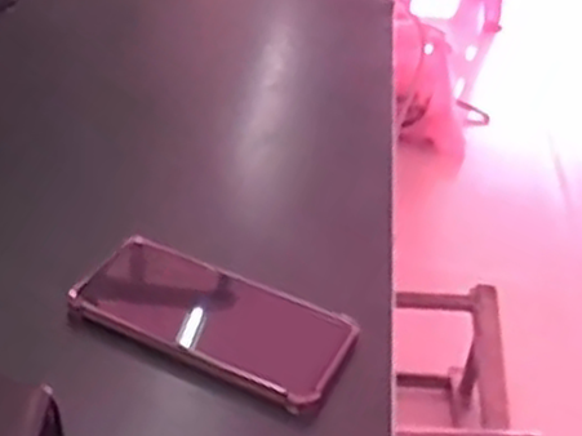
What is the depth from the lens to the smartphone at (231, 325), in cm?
56.8
